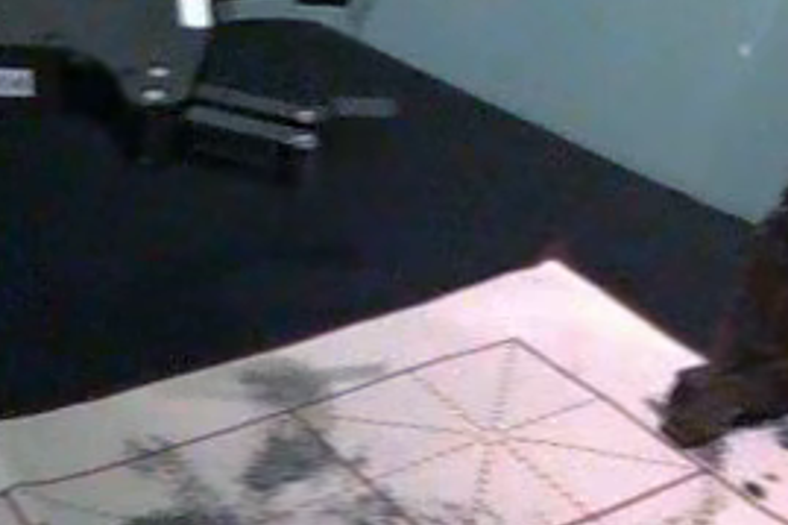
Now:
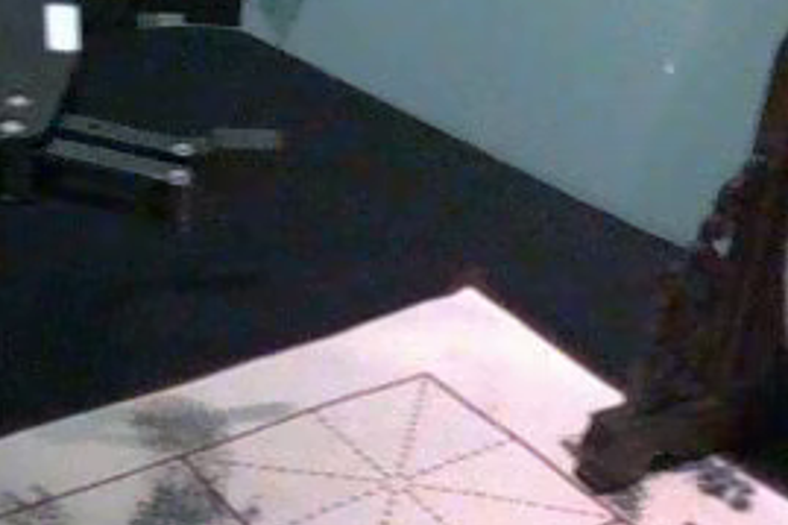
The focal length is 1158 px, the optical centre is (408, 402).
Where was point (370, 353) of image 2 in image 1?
[461, 319]
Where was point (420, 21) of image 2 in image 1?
[496, 10]
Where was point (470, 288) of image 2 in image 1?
[552, 261]
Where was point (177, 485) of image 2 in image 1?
[288, 436]
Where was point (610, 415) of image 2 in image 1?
[695, 373]
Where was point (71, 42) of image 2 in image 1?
[202, 19]
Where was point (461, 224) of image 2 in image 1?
[540, 202]
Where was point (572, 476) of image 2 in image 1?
[658, 432]
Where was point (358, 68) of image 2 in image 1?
[434, 57]
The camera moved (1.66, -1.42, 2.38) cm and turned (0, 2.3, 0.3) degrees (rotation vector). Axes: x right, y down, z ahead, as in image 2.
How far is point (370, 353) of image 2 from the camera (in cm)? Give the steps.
Same point in image 1: (461, 319)
Lens distortion: small
Without the rotation = (461, 319) rotated by (0, -2.3, -0.3) degrees = (414, 319)
Disparity in x = 414 − 370 = 44 px
Pixels from centre = 414 − 408 = 6 px
Depth = (focal length × move right − pixels from centre × move ahead) / disparity = (1158 × 1.66 − 6 × 2.38) / 44 = (1922.28 − 14.28) / 44 = 1908 / 44 = 43.4 cm
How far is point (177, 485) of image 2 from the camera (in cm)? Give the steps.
Same point in image 1: (288, 436)
Lens distortion: small
Without the rotation = (288, 436) rotated by (0, -2.3, -0.3) degrees = (241, 437)
Disparity in x = 241 − 177 = 64 px
Pixels from centre = 241 − 408 = -167 px
Depth = (focal length × move right − pixels from centre × move ahead) / disparity = (1158 × 1.66 − (-167) × 2.38) / 64 = (1922.28 − (-397.46)) / 64 = 2319.74 / 64 = 36.2 cm
